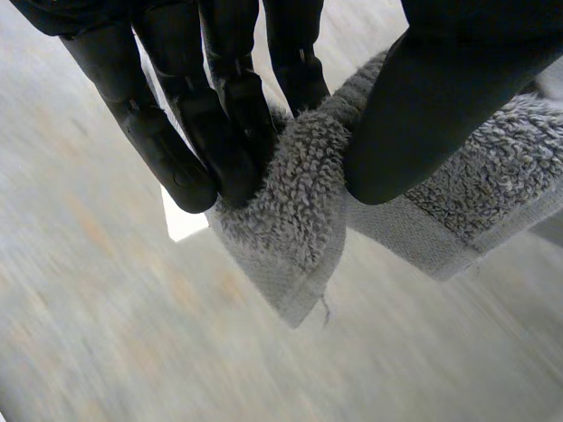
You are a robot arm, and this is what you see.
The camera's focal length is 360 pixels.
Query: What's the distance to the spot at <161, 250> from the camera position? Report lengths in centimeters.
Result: Looks like 47.8 cm.
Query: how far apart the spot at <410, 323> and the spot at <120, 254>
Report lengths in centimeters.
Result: Best guess: 39.4 cm.
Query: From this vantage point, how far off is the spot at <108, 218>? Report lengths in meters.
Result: Close to 0.489 m.
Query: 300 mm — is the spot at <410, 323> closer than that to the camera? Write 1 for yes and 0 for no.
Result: 0
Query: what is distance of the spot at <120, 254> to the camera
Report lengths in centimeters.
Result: The camera is 47.8 cm from the spot at <120, 254>.
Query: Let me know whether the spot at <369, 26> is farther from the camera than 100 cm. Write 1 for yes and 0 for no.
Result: 0
